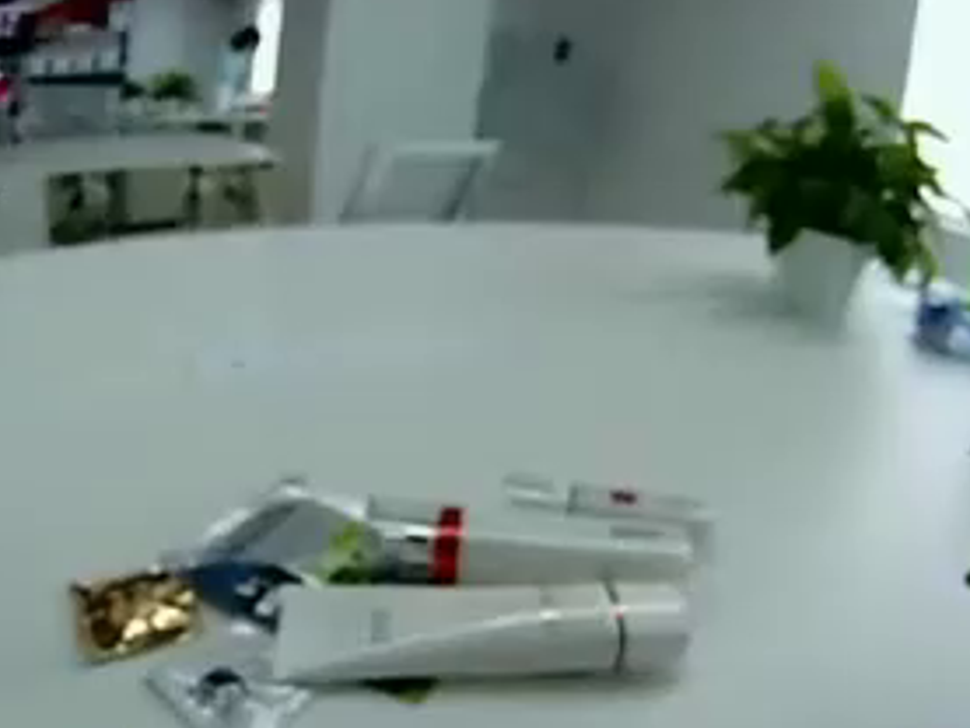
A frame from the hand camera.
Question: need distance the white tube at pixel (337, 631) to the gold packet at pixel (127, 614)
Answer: About 10.8cm

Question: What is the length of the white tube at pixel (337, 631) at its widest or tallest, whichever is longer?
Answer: About 18.8cm

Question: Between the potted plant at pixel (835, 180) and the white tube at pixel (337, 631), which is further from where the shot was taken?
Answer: The potted plant

